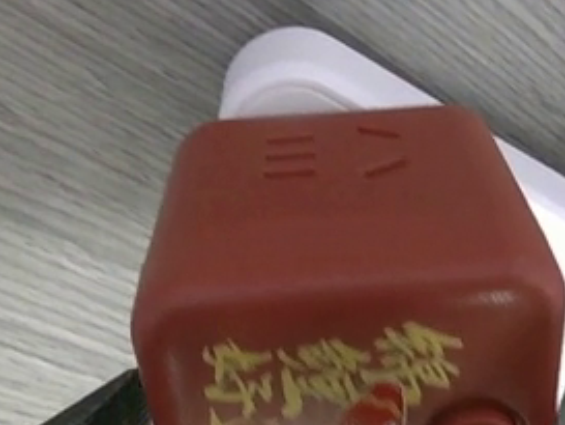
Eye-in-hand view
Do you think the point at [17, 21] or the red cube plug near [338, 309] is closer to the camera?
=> red cube plug near [338, 309]
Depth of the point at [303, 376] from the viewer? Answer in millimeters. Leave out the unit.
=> 108
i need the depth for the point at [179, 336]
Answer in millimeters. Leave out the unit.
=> 106
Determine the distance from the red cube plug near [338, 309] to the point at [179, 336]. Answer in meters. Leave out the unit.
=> 0.021
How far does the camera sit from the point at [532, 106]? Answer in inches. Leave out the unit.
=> 8.0
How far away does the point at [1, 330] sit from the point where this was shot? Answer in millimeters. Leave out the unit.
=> 190
